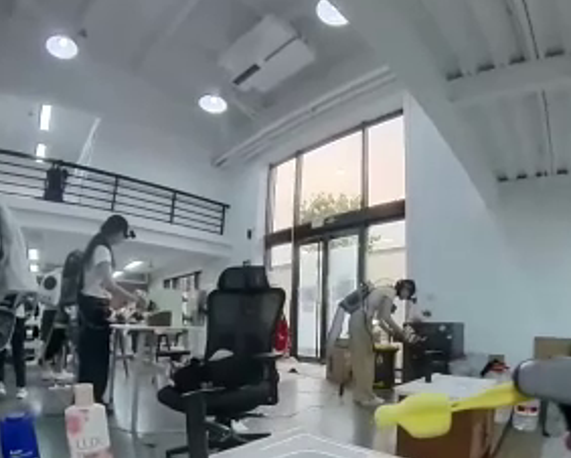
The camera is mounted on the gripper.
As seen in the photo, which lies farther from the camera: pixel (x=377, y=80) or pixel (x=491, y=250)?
pixel (x=377, y=80)

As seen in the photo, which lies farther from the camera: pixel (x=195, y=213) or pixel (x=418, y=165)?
pixel (x=195, y=213)

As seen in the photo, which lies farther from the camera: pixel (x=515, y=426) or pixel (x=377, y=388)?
pixel (x=377, y=388)

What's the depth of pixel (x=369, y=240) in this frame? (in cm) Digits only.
477

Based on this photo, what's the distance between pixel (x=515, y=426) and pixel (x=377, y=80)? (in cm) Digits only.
481

